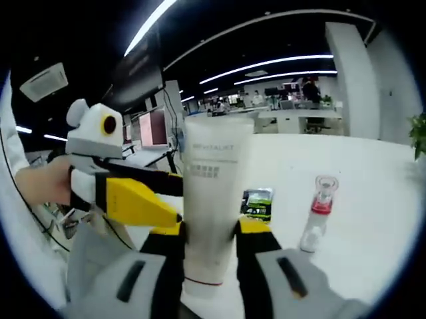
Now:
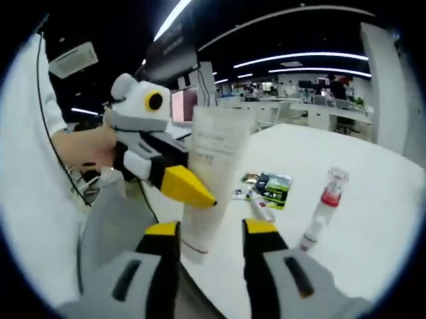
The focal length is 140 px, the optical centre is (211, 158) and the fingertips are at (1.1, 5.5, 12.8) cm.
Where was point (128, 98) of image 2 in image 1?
[82, 124]
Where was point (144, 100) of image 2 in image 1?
[98, 124]
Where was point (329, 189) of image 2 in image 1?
[318, 199]
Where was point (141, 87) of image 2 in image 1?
[94, 111]
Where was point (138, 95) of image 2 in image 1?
[91, 120]
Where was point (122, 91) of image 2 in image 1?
[77, 117]
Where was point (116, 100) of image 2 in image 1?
[72, 127]
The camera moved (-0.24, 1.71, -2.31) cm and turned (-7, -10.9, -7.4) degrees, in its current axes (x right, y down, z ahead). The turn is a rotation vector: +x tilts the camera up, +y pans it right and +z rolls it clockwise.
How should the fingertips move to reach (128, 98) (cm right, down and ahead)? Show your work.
Same point in image 1: (82, 124)
Lens distortion: too large to triangulate
Depth by eye ≈ 13.4 cm
Right of the camera ≈ -10.0 cm
Down from the camera ≈ -7.2 cm
From the fingertips = (right, down, depth) - fingertips = (-10.0, -7.2, 13.4) - (1.1, 5.5, 12.8) = (-11.1, -12.7, 0.6) cm
Would closing now pinch that exact spot? no
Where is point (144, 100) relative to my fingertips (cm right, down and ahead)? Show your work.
Same point in image 1: (98, 124)
Lens distortion: too large to triangulate
Depth by eye ≈ 14.2 cm
Right of the camera ≈ -7.9 cm
Down from the camera ≈ -7.0 cm
From the fingertips = (right, down, depth) - fingertips = (-7.9, -7.0, 14.2) - (1.1, 5.5, 12.8) = (-9.0, -12.5, 1.4) cm
Would closing now pinch that exact spot? no
